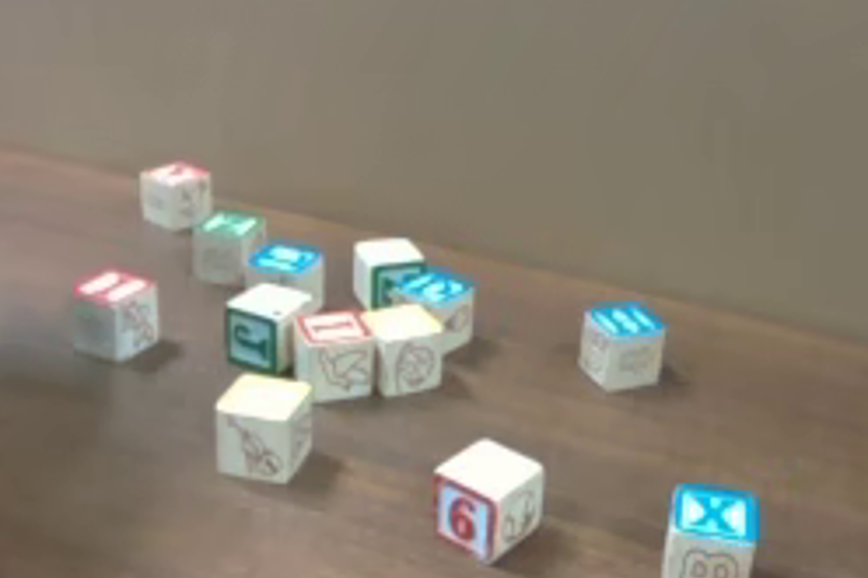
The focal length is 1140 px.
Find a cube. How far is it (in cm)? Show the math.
Location: (488, 478)
Edge pixels: (488, 443), (488, 562)
Apparent span = 562 − 443 = 119 px
True span ≈ 4.4 cm
Depth = focal length × true span / apparent span = 1140 × 4.4 / 119 = 42.2 cm
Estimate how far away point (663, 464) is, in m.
0.490
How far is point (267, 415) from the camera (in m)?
0.440
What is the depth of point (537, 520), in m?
0.428
